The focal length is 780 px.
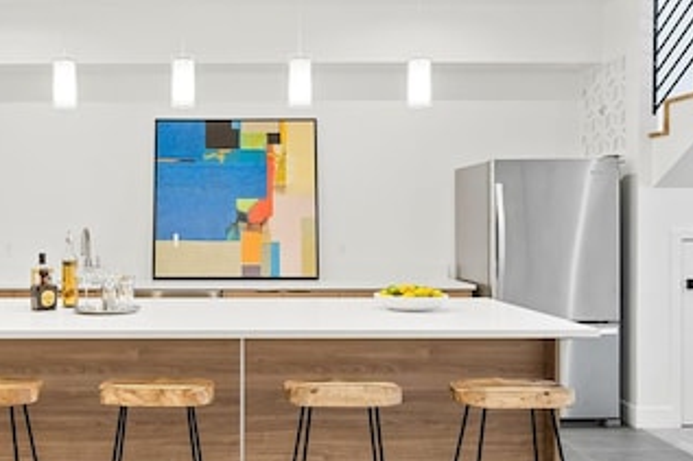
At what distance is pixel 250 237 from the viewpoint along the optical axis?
566cm

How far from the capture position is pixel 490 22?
5.56m

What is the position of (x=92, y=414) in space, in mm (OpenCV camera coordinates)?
(-1032, 748, 3054)

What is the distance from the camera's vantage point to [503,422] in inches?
130

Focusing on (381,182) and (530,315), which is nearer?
(530,315)

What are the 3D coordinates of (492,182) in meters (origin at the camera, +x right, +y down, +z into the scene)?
(0.92, -0.31, 5.19)

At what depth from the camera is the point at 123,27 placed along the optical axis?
5.23 meters

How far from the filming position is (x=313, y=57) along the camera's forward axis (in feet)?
17.6

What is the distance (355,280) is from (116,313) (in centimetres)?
280

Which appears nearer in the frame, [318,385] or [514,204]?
[318,385]

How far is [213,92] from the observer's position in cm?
569

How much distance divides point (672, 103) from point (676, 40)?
0.51m

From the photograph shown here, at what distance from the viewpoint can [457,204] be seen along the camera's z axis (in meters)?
5.87

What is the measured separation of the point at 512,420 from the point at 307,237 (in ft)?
8.84

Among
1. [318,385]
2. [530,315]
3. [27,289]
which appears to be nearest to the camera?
[318,385]

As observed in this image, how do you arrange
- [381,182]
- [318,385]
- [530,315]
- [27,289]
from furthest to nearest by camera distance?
1. [381,182]
2. [27,289]
3. [530,315]
4. [318,385]

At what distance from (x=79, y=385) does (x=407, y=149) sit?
11.4ft

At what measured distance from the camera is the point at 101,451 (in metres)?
3.05

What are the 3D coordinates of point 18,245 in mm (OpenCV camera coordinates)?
(-2442, 114, 5528)

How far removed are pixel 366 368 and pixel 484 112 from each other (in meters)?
3.26

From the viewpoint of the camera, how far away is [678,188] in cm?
532

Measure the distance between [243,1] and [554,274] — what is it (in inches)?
107
